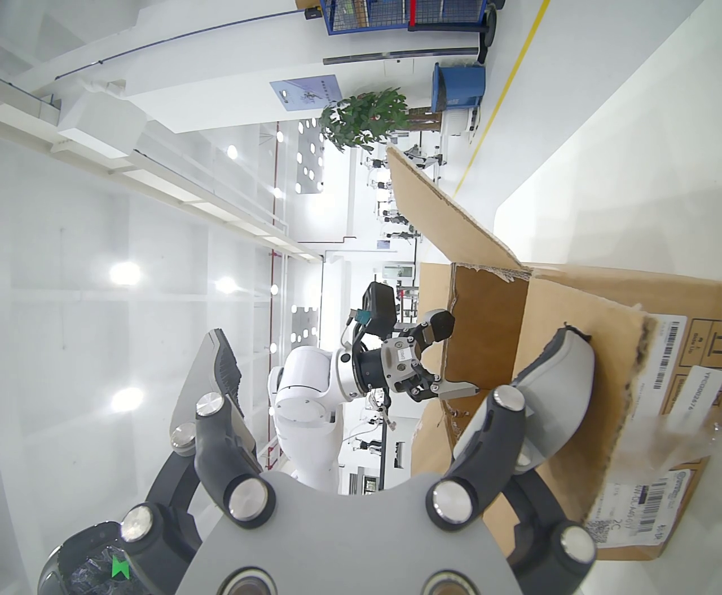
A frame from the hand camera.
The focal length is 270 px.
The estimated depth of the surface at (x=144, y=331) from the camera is 3.599 m.
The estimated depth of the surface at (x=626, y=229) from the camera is 0.290 m.
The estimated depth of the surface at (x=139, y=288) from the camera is 3.542 m.
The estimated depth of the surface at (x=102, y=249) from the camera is 3.138 m.
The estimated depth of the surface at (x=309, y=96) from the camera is 2.490 m.
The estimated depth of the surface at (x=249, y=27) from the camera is 2.185 m.
